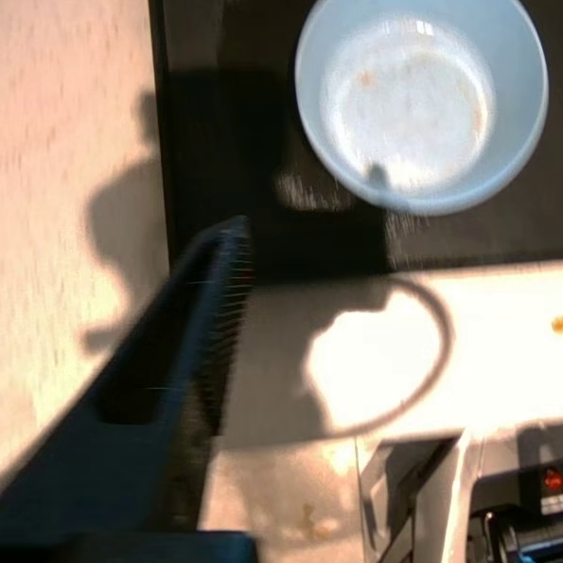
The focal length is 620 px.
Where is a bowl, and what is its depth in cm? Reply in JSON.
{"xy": [419, 54], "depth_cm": 33.7}
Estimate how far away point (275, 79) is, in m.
0.33
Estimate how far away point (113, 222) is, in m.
0.33
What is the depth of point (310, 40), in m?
0.30
